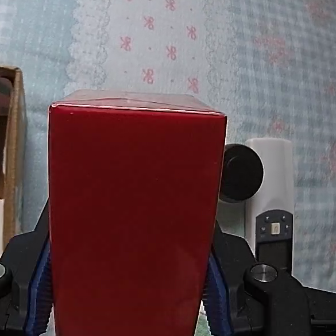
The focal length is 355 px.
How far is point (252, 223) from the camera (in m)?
0.322
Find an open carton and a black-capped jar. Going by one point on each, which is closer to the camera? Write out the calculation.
Open carton: at (9, 167), depth ≈ 20.5 cm
Black-capped jar: at (241, 171), depth ≈ 29.9 cm
Comparison: 20.5 < 29.9
Answer: open carton
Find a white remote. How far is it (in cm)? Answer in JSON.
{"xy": [272, 190], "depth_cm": 33.3}
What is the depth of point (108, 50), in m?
0.350
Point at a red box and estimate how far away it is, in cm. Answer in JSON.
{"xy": [136, 241], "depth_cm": 8.4}
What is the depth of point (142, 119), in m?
0.081
